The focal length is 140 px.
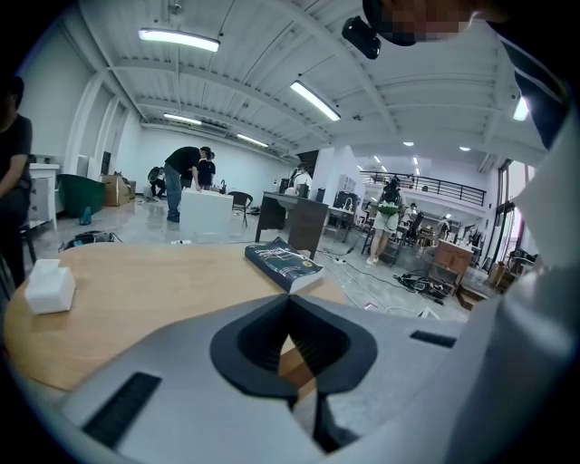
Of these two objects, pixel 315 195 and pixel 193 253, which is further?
pixel 315 195

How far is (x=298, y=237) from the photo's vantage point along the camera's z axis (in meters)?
1.430

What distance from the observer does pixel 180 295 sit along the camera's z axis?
244 mm

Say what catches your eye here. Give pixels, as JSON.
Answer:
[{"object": "tabletop", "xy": [154, 273]}]

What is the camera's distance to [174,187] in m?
1.807

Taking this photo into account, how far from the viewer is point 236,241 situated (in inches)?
73.80

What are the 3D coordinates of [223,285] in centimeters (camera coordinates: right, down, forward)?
(-17.2, 15.1, 32.6)

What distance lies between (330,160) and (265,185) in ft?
8.645

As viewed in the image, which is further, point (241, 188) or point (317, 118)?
point (241, 188)

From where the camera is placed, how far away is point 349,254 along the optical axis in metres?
2.457

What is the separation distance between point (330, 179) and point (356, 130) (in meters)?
1.503

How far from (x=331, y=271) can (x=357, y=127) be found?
3.406 meters

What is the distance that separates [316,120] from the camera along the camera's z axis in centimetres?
294.3

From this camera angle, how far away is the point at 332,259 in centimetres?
199.8

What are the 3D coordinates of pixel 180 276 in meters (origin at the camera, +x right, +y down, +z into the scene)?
(-0.291, 0.130, 0.302)

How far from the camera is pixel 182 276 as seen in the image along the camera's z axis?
30.4cm

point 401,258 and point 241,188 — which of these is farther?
point 241,188

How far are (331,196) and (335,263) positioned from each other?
246.0 centimetres
